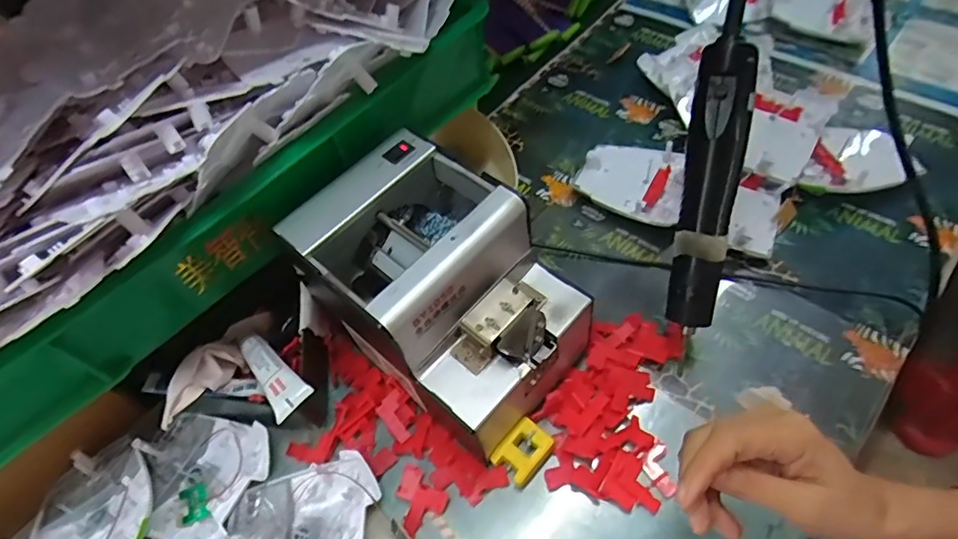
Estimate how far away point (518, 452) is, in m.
0.380
